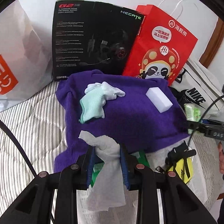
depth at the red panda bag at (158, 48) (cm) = 25
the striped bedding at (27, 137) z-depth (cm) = 16
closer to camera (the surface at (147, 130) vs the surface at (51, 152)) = surface at (51, 152)
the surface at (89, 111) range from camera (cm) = 20
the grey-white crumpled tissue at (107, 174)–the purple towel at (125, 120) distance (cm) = 16
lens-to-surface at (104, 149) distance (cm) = 11
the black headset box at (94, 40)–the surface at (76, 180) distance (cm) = 27
